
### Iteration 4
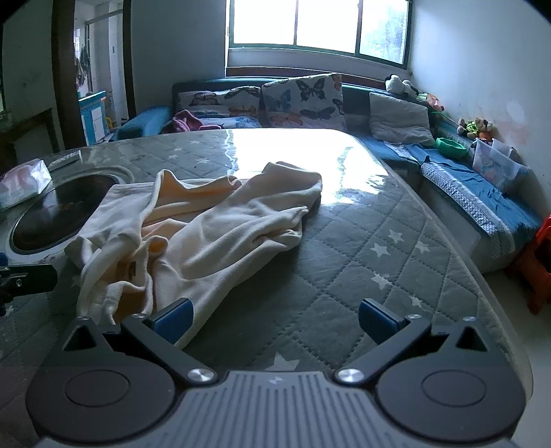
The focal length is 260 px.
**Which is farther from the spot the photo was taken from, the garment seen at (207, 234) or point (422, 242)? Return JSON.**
{"value": "point (422, 242)"}


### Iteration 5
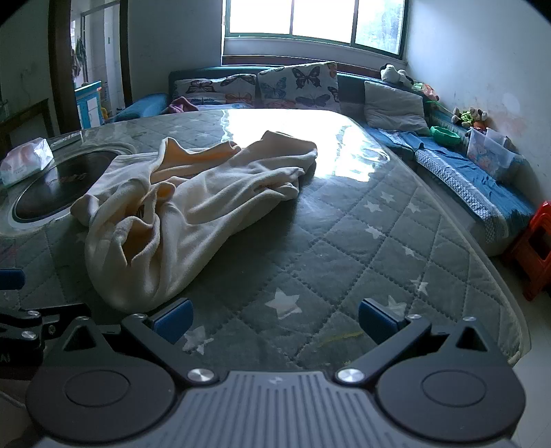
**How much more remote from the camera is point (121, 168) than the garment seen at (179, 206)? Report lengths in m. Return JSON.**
{"value_m": 0.13}

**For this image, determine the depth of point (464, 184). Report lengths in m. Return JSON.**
{"value_m": 1.15}

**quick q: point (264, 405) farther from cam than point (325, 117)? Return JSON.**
{"value": false}

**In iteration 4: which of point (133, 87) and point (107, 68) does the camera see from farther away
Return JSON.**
{"value": "point (107, 68)"}

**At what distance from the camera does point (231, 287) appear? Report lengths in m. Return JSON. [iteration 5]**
{"value_m": 0.20}


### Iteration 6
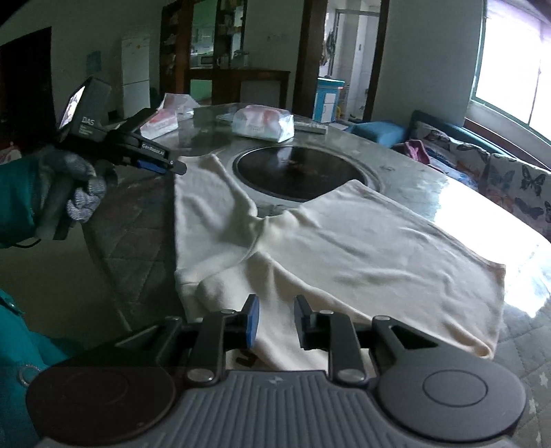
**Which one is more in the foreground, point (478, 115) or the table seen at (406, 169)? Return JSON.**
{"value": "table seen at (406, 169)"}


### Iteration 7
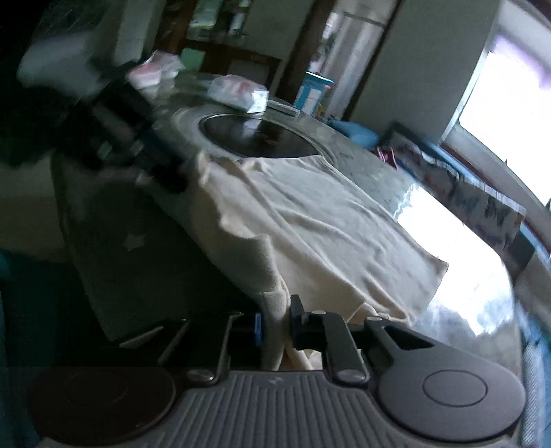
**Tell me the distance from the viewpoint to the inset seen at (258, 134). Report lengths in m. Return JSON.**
{"value_m": 0.46}

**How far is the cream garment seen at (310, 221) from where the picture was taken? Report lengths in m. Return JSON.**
{"value_m": 0.27}

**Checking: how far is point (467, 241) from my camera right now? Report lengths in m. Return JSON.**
{"value_m": 0.48}

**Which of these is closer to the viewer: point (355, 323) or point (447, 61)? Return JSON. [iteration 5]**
{"value": "point (355, 323)"}

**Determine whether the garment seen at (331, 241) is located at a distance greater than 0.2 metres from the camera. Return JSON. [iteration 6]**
{"value": true}


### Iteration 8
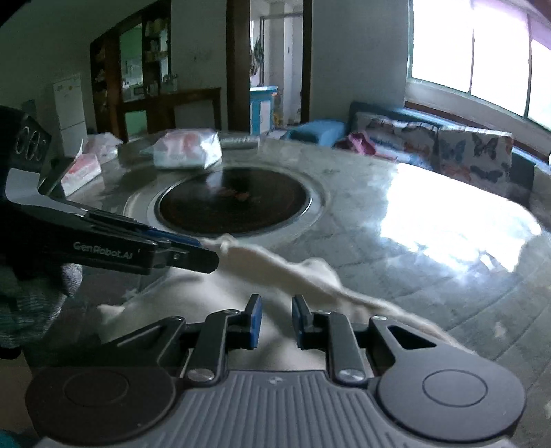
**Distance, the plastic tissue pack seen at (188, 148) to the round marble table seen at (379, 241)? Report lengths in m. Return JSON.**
{"value_m": 0.38}

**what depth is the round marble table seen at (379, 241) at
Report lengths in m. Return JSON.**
{"value_m": 0.29}

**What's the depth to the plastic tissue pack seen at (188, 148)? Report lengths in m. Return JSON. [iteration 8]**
{"value_m": 0.45}


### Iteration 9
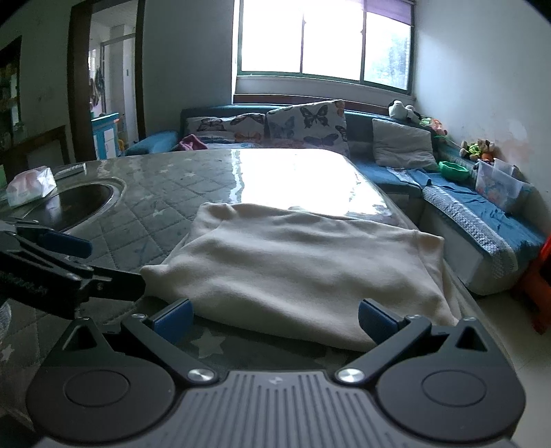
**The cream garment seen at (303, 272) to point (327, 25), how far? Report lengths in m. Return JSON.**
{"value_m": 3.10}

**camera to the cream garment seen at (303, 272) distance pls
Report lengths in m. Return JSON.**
{"value_m": 0.21}

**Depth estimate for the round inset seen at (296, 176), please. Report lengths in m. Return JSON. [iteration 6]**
{"value_m": 0.43}

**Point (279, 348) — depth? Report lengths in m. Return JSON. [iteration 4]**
{"value_m": 0.19}

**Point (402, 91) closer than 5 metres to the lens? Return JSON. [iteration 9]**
{"value": true}

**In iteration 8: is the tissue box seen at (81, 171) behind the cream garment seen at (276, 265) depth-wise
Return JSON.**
{"value": true}

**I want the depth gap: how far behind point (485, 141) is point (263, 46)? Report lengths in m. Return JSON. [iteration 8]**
{"value_m": 2.13}

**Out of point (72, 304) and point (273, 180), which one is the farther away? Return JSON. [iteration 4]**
{"value": "point (273, 180)"}

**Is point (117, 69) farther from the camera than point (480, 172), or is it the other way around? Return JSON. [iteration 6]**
{"value": "point (117, 69)"}

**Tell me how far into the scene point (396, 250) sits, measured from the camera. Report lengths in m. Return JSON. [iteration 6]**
{"value_m": 0.28}

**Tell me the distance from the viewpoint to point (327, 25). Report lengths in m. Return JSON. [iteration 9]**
{"value_m": 2.08}

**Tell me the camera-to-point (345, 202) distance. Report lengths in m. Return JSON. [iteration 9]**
{"value_m": 0.39}

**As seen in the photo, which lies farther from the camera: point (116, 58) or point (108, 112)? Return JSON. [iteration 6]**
{"value": "point (108, 112)"}

